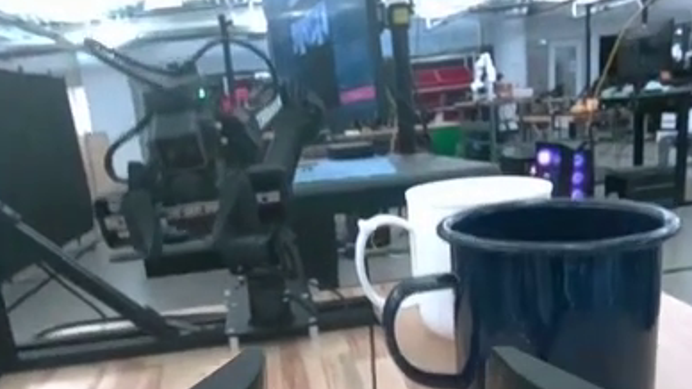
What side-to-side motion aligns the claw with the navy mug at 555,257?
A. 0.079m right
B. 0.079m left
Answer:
A
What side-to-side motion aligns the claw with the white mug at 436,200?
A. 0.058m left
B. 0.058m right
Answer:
B
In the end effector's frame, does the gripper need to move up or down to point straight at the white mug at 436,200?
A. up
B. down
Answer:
B
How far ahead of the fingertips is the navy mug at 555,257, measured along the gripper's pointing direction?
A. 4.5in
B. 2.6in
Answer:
A
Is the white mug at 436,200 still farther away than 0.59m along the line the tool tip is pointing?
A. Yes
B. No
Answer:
B
